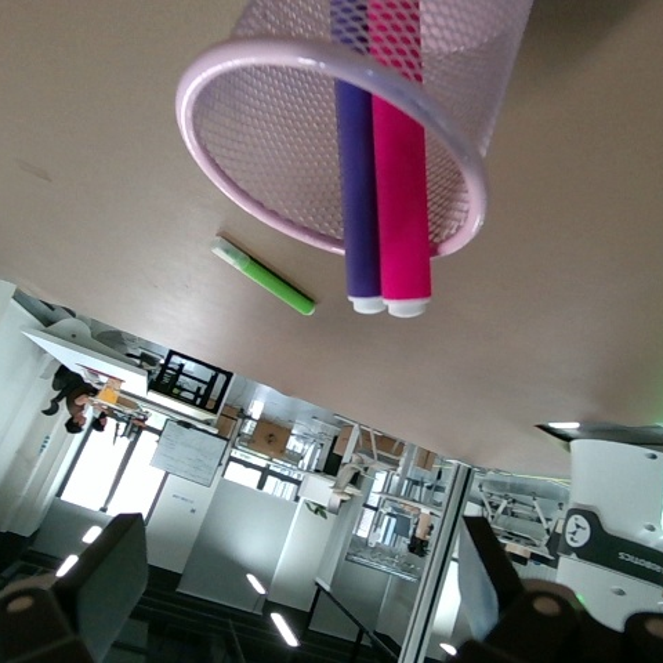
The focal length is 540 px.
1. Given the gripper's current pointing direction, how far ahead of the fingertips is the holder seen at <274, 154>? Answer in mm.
Approximately 28 mm.
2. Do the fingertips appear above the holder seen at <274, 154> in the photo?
No.
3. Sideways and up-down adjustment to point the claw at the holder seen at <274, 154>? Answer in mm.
13 mm to the left, then 117 mm up.
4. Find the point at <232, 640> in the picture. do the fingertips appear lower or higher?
Higher.
